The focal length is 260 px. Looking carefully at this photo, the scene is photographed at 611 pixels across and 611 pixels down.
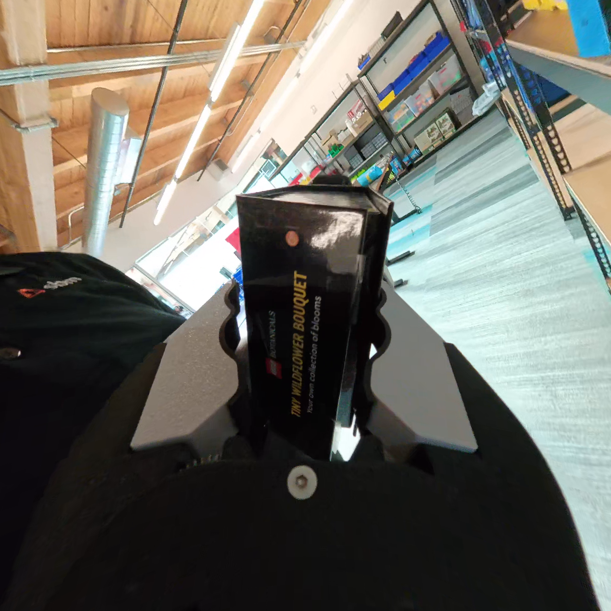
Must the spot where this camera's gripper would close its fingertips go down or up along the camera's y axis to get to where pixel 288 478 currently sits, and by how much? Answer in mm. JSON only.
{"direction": "down", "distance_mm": 49}

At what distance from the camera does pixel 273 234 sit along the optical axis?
0.333 feet

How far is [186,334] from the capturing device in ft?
0.300

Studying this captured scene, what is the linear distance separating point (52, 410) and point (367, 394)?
0.240 meters

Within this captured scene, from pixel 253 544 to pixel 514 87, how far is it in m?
2.070

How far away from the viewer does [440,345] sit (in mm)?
88

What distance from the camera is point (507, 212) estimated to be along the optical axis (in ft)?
6.942

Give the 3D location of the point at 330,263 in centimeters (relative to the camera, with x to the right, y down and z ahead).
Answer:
(1.0, -1.6, 9.9)

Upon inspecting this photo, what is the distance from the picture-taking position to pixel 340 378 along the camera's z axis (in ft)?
0.377

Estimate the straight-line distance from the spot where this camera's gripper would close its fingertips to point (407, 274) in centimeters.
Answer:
258.1

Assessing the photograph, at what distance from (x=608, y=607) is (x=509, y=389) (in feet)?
2.246

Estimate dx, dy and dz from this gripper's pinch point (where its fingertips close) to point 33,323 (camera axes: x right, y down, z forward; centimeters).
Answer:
(-23.8, 3.0, 7.2)

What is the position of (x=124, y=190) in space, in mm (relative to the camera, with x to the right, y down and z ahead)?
(-3302, -2106, 4679)

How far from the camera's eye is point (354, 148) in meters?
4.960

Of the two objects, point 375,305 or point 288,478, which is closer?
point 288,478

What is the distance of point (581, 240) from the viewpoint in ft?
4.855

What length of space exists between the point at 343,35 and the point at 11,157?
4931 mm

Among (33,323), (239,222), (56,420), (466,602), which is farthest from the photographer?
(33,323)

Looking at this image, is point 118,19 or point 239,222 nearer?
point 239,222

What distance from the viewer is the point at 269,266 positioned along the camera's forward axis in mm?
108

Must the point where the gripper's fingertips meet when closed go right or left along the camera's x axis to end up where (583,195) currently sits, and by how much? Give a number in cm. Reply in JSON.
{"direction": "right", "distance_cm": 91.0}

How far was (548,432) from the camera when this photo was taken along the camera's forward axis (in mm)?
1021

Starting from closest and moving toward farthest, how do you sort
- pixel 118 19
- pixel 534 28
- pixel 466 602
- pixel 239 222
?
pixel 466 602, pixel 239 222, pixel 534 28, pixel 118 19

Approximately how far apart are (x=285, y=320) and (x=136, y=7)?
4051 millimetres

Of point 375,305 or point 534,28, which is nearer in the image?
point 375,305

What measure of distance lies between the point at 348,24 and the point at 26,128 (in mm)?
4813

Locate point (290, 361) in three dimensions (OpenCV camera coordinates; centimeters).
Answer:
(-0.7, 2.7, 12.6)
